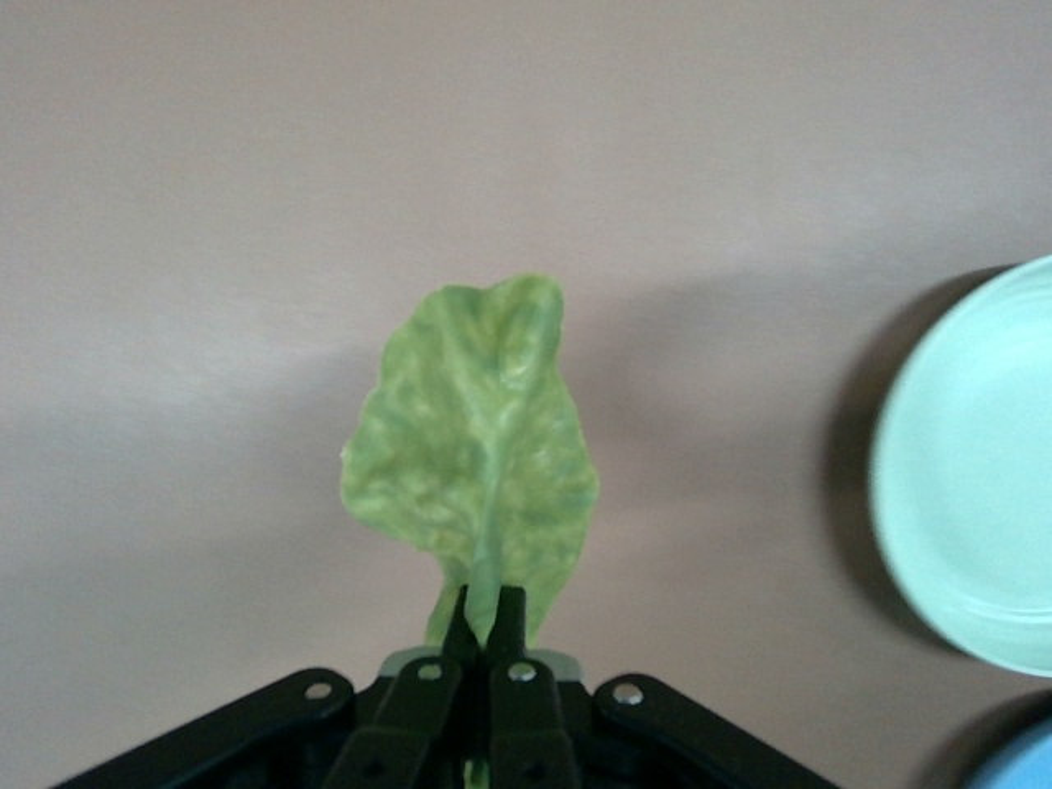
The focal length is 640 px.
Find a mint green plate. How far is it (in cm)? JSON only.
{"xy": [970, 477], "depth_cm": 30.6}
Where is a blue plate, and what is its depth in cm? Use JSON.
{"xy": [1023, 760], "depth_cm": 32.9}
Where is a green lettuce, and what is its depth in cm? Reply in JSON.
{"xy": [474, 444], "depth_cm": 15.7}
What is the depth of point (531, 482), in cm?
16.1
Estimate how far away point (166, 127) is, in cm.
28.8
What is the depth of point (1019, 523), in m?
0.308
